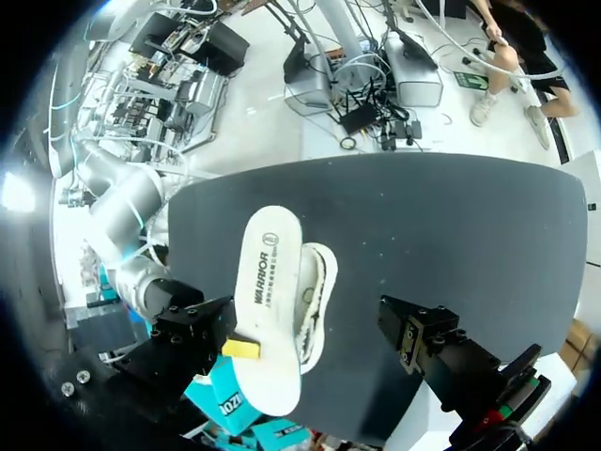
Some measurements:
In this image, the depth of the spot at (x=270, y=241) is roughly 0.18 m.
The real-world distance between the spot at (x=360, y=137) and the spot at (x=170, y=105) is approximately 2.13 m.
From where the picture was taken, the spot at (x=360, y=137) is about 0.92 m away.
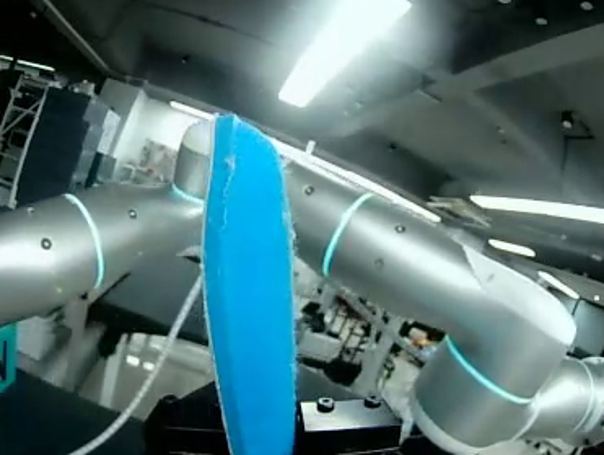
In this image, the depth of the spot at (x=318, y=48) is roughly 2.18 m.
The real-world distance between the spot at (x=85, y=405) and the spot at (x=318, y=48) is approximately 2.38 m.
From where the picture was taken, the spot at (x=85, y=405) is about 0.57 m away.
